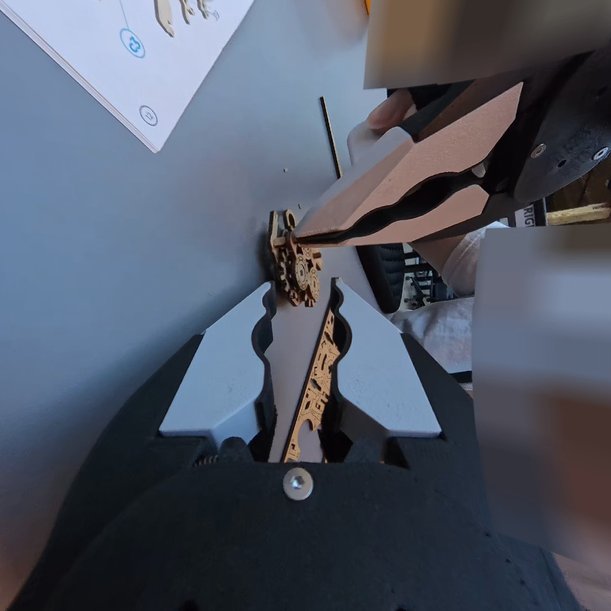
The depth gap between the spot at (551, 155) and the farther spot at (599, 592) is 0.090 m.
The depth gap between the spot at (258, 298) and the farther spot at (403, 257) is 0.285 m.
The depth gap between the spot at (105, 98) and the farther spot at (217, 219) is 0.038 m.
